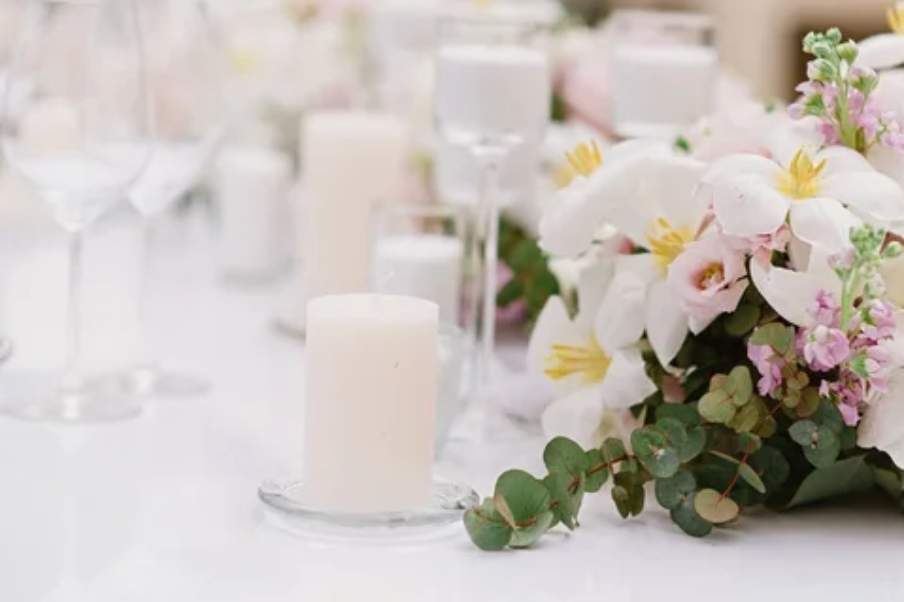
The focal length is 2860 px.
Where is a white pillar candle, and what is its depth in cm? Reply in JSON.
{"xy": [370, 402], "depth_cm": 135.0}
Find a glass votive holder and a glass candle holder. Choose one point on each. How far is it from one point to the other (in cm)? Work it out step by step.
Glass votive holder: pixel (661, 72), depth ≈ 170.9 cm
Glass candle holder: pixel (489, 131), depth ≈ 157.2 cm
Difference in the image plane ≈ 10.7 cm
Depth difference = 170.9 - 157.2 = 13.7 cm
Total distance = √(difference in the image plane² + depth difference²) = √(10.7² + 13.7²) = 17.4 cm
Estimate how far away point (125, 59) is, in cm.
152.7
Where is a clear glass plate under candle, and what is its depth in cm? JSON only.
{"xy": [368, 523], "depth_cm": 134.0}
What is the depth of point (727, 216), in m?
1.34
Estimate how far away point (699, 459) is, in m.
1.37
